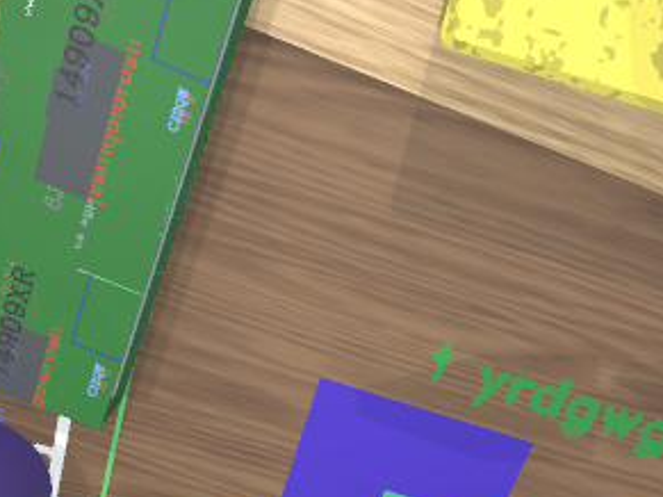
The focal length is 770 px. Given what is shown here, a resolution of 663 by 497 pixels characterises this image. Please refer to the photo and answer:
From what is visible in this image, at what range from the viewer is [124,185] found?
0.578ft

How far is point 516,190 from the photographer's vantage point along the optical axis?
0.602ft

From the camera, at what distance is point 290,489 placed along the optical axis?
0.218m

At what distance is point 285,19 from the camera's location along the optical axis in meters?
0.176

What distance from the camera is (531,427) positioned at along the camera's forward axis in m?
0.203

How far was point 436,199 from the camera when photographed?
18.7 centimetres

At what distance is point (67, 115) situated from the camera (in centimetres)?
17.3

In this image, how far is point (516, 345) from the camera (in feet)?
0.643

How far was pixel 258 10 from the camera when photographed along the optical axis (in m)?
0.176
